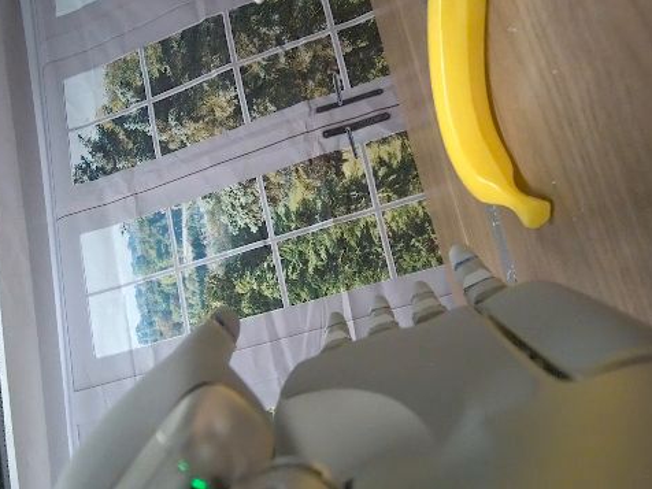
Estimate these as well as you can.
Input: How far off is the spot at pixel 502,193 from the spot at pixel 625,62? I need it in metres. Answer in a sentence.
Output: The 3D distance between the spot at pixel 625,62 and the spot at pixel 502,193 comes to 0.094 m.
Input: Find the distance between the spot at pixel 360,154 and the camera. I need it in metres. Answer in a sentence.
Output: Seen from the camera, the spot at pixel 360,154 lies at a depth of 0.557 m.
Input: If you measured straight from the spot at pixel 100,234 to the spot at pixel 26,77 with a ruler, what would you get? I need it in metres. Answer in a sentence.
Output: The estimated distance from the spot at pixel 26,77 to the spot at pixel 100,234 is 0.405 m.
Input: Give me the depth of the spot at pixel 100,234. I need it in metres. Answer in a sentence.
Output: In this image, the depth of the spot at pixel 100,234 is roughly 0.624 m.
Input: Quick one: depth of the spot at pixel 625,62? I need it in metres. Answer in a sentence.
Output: From where the picture was taken, the spot at pixel 625,62 is about 0.114 m away.
